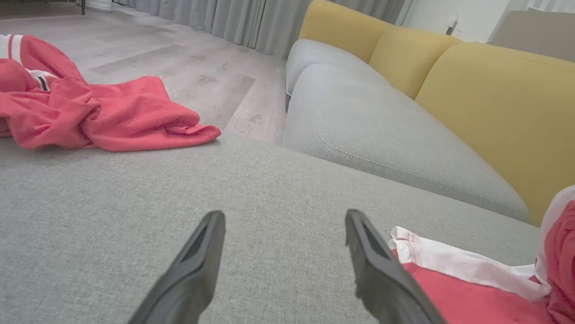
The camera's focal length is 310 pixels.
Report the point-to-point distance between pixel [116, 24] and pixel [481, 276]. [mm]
around 3015 millimetres
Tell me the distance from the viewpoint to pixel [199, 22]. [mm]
around 3507 millimetres
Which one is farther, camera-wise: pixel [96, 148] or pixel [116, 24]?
pixel [116, 24]
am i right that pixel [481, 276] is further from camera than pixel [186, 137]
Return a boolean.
false
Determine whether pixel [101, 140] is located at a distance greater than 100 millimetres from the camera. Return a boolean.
true
